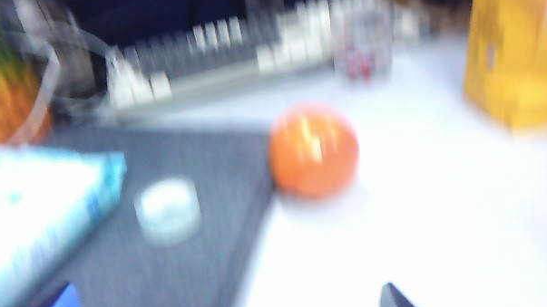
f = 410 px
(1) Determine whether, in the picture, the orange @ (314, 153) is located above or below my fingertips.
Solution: above
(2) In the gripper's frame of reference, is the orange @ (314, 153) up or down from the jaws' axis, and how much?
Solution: down 0.089 m
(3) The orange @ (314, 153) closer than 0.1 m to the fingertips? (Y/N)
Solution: N
